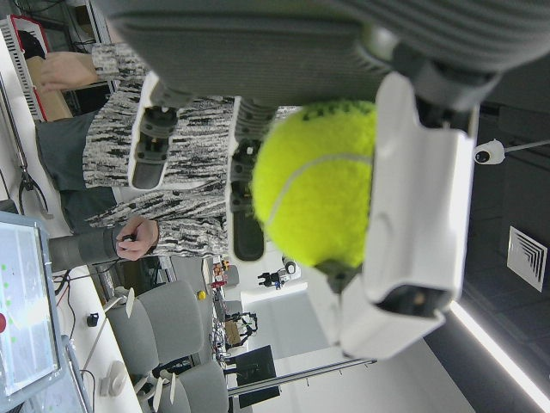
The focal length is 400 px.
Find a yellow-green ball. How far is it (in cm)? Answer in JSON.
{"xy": [318, 184], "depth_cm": 10.1}
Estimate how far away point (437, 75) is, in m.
0.065
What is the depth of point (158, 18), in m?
0.077
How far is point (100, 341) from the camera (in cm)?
116.6
